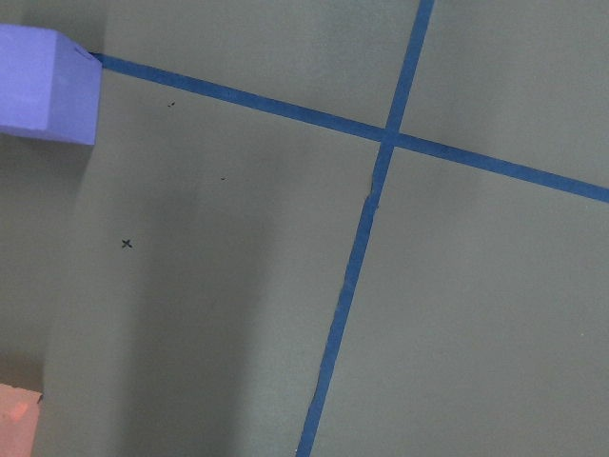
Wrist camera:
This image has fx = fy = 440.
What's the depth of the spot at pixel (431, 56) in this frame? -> Somewhere near 320 millimetres.
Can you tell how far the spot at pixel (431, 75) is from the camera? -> About 320 millimetres from the camera.
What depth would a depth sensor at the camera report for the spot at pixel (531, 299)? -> The depth is 327 millimetres.
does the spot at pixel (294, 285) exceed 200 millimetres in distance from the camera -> Yes
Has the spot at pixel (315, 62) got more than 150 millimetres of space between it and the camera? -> Yes
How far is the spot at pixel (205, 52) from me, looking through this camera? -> It's about 318 millimetres away.
